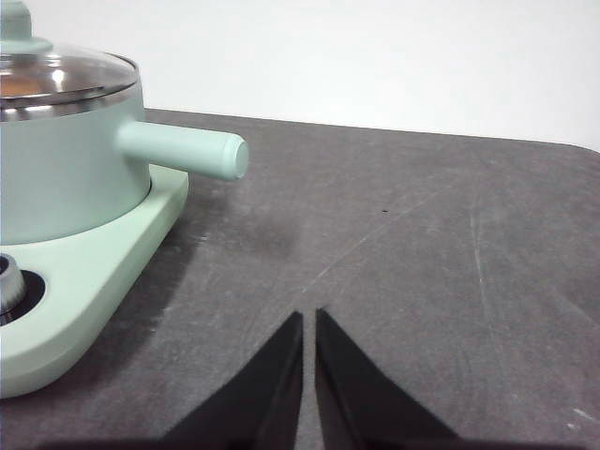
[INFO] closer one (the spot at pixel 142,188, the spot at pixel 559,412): spot at pixel 559,412
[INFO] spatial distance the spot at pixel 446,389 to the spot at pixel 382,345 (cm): 4.9
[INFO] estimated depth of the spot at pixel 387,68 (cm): 67.2
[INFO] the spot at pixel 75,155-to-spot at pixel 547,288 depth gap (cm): 10.1
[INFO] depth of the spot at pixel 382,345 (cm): 29.3
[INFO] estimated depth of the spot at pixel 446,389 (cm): 26.5
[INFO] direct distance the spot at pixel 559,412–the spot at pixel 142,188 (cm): 31.9
